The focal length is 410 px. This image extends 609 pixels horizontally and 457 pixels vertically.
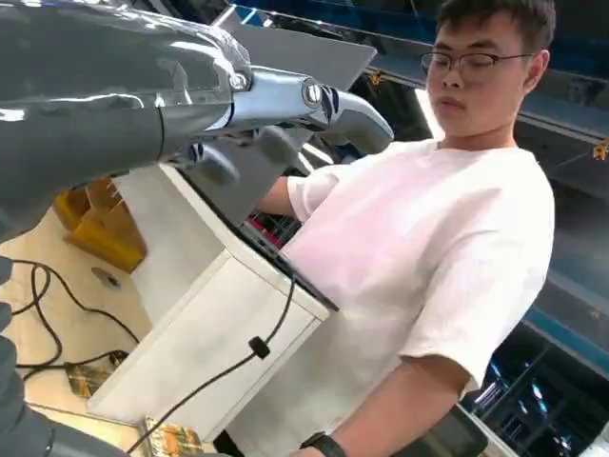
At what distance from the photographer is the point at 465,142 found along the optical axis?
643 mm

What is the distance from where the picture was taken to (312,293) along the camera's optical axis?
0.564m

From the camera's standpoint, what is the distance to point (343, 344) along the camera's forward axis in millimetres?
593

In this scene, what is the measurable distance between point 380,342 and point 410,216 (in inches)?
7.33

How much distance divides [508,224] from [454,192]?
8.9 centimetres

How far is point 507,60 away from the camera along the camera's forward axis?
1.811 feet

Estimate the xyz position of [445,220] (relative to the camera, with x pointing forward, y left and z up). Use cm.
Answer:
(57.1, -19.4, 1.1)

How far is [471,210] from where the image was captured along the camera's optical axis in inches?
21.92

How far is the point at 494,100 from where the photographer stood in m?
0.584

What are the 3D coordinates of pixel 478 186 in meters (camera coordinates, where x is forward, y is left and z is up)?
(0.569, -0.238, 0.058)

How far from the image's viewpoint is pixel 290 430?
1.958 ft

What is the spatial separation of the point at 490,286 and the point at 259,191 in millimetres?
291

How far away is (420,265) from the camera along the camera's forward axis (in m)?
0.569

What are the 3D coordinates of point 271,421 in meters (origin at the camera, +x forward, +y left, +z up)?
(0.608, 0.050, -0.290)

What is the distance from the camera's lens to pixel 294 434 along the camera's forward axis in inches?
23.36
